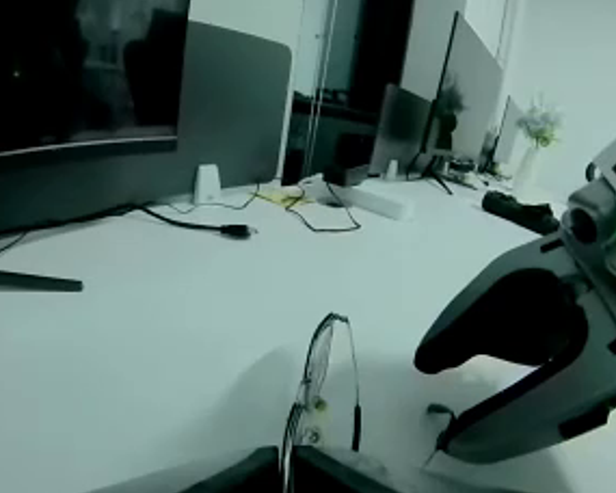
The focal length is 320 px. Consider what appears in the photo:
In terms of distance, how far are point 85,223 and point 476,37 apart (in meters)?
1.097

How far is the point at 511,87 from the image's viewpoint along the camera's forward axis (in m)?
2.340

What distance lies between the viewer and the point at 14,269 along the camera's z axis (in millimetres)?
253

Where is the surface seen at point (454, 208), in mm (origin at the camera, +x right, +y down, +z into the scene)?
(372, -101, 802)

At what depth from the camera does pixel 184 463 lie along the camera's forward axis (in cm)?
13.7

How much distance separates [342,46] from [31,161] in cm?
149.3

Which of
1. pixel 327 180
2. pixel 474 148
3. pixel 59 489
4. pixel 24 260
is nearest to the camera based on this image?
pixel 59 489

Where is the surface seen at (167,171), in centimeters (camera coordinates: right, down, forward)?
(-20.0, -11.1, 44.5)

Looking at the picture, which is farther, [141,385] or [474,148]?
[474,148]

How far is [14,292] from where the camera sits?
222 millimetres

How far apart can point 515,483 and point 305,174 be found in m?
1.214

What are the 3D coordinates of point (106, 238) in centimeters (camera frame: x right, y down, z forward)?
(-23.3, -1.4, 34.1)

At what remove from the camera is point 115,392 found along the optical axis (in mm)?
167

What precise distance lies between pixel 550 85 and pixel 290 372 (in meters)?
3.080

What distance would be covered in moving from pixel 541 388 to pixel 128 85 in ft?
1.254

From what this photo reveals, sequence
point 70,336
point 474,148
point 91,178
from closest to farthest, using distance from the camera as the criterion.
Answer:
1. point 70,336
2. point 91,178
3. point 474,148

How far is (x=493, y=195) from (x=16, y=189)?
1.002m

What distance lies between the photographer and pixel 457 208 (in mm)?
806

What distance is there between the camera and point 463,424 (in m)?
0.135

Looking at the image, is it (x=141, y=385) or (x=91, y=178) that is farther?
(x=91, y=178)

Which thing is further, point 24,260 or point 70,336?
point 24,260

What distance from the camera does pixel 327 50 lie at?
4.224 ft

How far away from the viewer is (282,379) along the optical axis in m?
0.205
